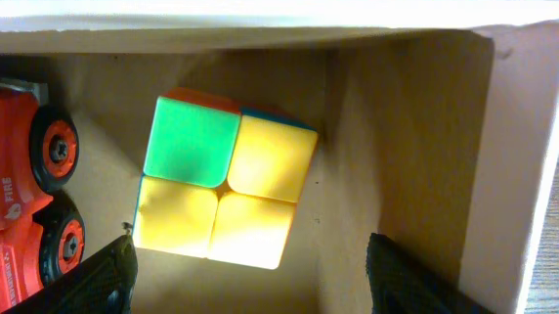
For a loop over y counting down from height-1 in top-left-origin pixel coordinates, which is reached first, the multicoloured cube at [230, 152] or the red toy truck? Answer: The red toy truck.
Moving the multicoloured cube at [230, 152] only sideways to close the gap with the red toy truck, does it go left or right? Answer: Left.
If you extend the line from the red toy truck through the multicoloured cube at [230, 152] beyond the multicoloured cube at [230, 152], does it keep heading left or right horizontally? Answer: Right.
